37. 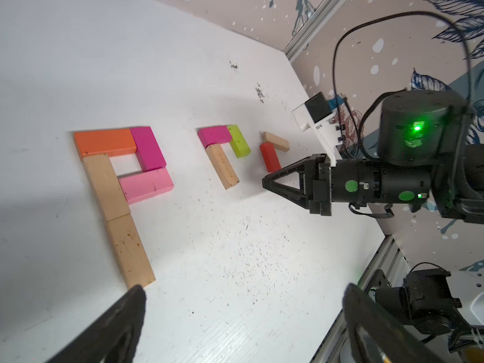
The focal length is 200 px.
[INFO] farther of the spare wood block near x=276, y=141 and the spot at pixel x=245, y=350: the spare wood block near x=276, y=141
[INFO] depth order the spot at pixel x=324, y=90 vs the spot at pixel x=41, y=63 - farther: the spot at pixel x=324, y=90
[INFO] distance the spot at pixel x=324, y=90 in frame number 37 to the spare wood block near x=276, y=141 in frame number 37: 0.424 m
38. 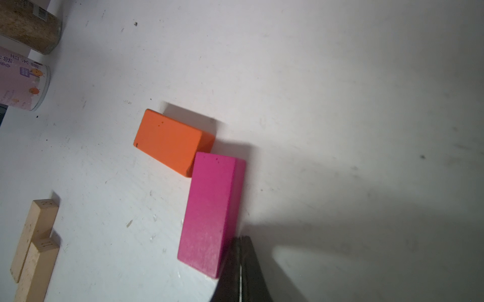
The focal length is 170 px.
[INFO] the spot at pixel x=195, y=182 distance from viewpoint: 0.102 m
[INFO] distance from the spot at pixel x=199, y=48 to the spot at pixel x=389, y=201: 0.149 m
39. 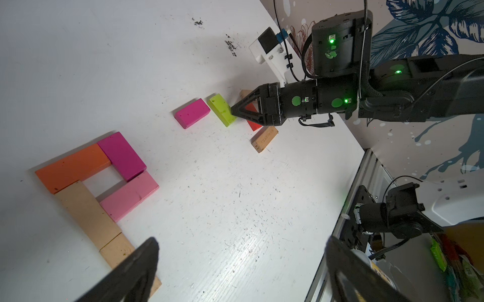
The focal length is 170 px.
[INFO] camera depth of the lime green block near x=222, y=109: 0.336 m
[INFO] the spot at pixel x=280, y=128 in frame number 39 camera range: 0.426 m
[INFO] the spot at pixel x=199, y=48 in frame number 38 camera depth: 0.134 m
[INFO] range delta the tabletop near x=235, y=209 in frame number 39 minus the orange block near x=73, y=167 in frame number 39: 0.096 m
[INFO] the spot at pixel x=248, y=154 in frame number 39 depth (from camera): 0.349 m
